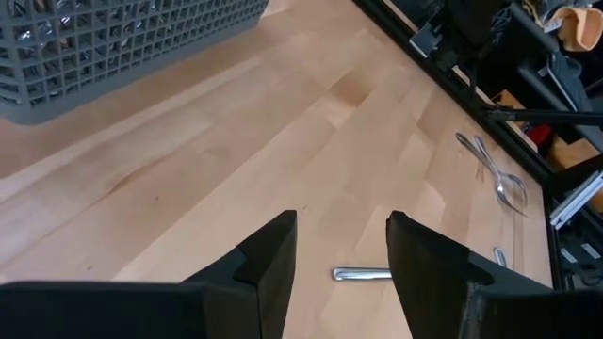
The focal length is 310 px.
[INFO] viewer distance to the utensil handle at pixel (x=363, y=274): 29.9 centimetres
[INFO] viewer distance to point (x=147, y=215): 22.8 centimetres
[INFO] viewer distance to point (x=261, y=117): 33.7 centimetres
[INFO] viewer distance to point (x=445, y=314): 6.5 centimetres
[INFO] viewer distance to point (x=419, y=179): 43.4 centimetres
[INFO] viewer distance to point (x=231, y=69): 35.0 centimetres
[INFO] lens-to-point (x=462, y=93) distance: 64.6 centimetres
